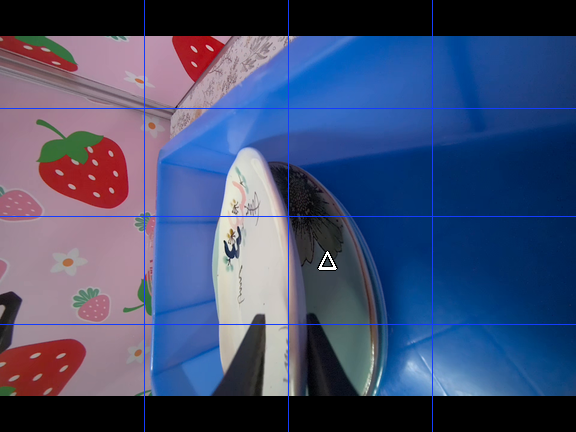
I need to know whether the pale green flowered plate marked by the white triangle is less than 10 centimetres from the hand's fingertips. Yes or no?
Yes.
